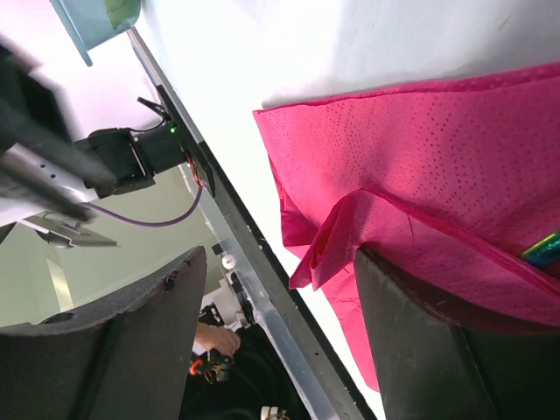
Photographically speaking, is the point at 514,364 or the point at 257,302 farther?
the point at 257,302

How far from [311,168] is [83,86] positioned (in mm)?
724

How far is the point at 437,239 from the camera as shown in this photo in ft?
0.32

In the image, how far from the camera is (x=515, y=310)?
8.2 cm

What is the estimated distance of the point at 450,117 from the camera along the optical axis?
0.08 m

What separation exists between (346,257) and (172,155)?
41.2cm

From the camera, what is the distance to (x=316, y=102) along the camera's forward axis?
0.13 metres

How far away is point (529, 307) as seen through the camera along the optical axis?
0.257ft

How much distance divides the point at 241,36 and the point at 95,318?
5.78 inches

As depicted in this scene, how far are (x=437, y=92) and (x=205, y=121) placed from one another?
31.0cm

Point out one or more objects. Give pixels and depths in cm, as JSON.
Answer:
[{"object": "folded napkin", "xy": [420, 167], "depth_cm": 9.3}]

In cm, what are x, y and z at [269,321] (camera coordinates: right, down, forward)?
(-2.9, 21.0, 65.7)

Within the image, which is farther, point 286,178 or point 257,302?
point 257,302

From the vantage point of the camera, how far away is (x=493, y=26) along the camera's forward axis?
0.06m

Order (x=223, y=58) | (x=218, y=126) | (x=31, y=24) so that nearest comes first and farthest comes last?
(x=223, y=58) < (x=218, y=126) < (x=31, y=24)

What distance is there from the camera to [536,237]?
7.0 cm

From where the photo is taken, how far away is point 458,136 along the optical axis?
0.249 ft

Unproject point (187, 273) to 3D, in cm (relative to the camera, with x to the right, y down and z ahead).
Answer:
(-3.3, 2.1, 11.9)
